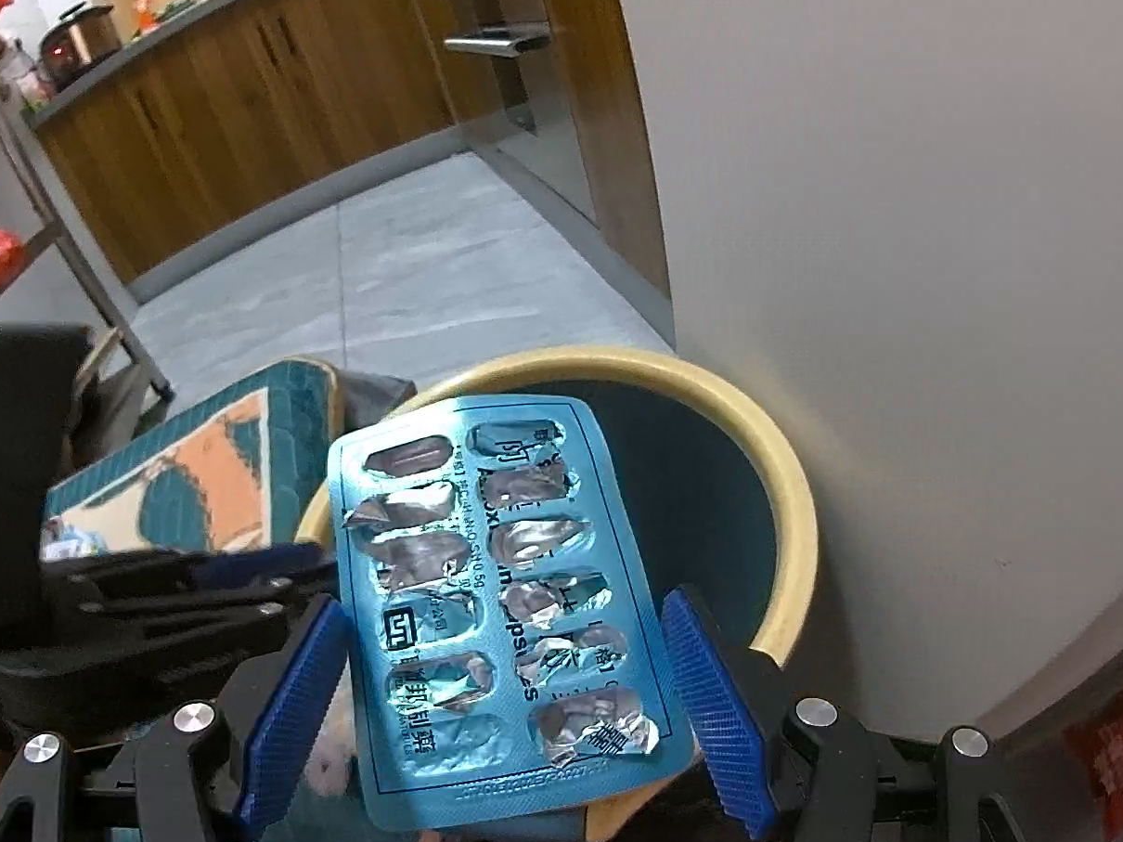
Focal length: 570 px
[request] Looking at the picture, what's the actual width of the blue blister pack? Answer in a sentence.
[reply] To fit around the blue blister pack, the fingers should spread 6 cm.
